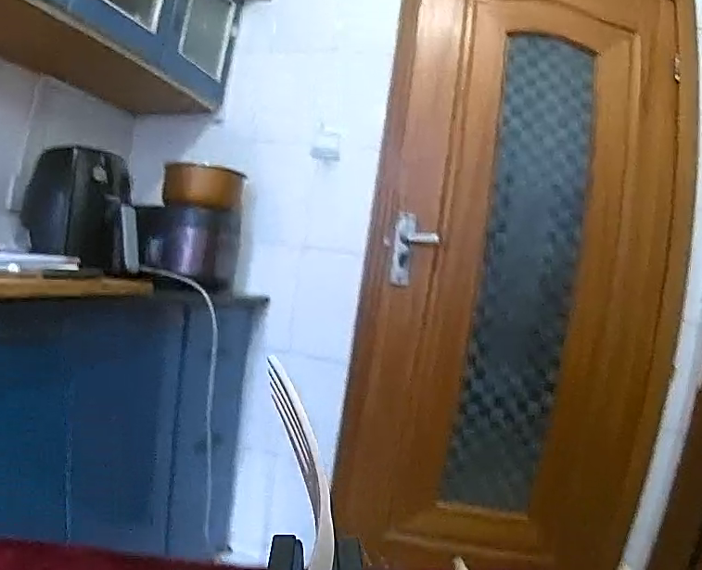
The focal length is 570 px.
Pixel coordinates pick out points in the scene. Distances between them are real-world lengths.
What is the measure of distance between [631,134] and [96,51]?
1.317 m

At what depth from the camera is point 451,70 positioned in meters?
1.423

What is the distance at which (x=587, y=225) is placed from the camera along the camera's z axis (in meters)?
1.388

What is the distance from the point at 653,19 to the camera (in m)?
1.372

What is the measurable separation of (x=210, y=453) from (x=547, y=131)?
47.81 inches

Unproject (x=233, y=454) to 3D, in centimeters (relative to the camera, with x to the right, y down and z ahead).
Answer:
(-33.5, 47.5, 154.8)

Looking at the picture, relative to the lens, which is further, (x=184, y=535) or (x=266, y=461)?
(x=266, y=461)

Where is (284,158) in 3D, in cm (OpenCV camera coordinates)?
(-18.3, -36.4, 159.4)

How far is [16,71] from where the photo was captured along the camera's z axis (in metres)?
1.162

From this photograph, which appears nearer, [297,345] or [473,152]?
[473,152]

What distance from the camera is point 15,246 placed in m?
1.053

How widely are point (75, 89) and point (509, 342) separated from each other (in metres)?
1.335

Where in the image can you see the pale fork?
(311, 475)

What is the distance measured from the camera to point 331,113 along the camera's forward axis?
1.570 m

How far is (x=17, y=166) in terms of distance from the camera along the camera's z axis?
1226 mm

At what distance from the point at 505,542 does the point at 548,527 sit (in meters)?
0.124

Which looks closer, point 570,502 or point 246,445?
point 570,502

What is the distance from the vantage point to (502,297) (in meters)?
1.410
